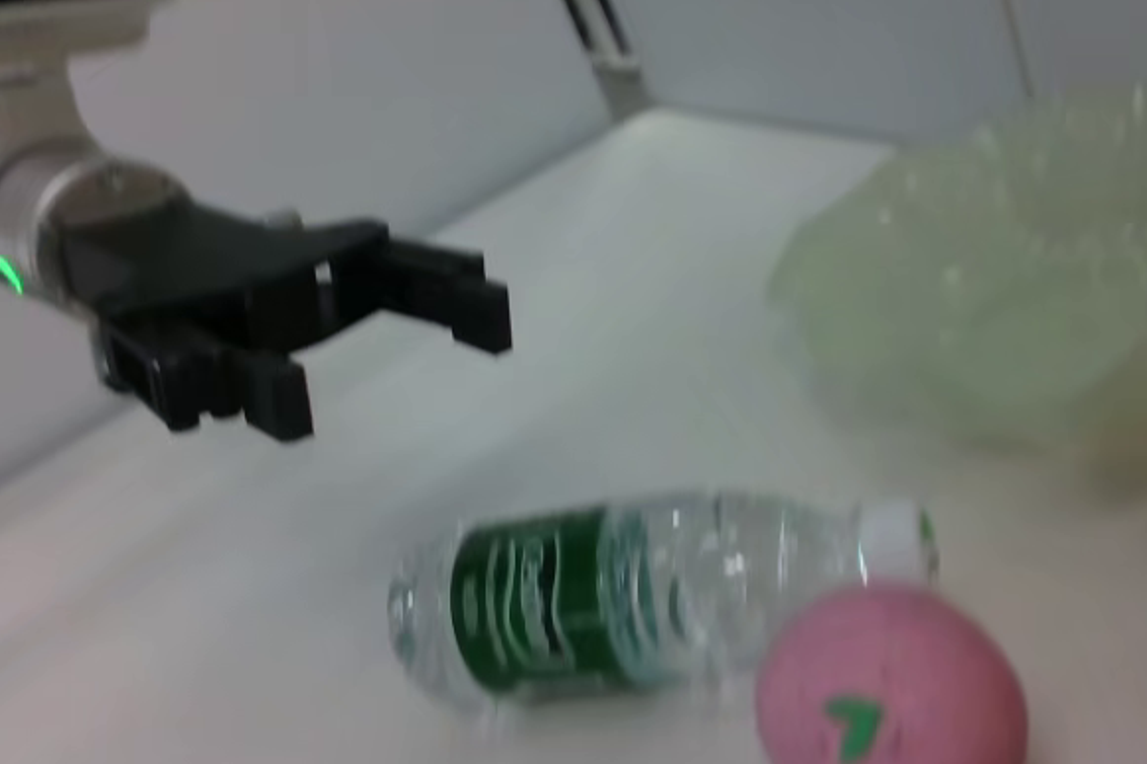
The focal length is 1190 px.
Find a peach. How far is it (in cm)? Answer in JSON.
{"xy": [891, 689], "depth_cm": 29.4}
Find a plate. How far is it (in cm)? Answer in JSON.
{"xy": [995, 289], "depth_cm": 52.2}
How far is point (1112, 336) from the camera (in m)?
0.463
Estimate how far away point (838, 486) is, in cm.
45.5
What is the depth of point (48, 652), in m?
0.584
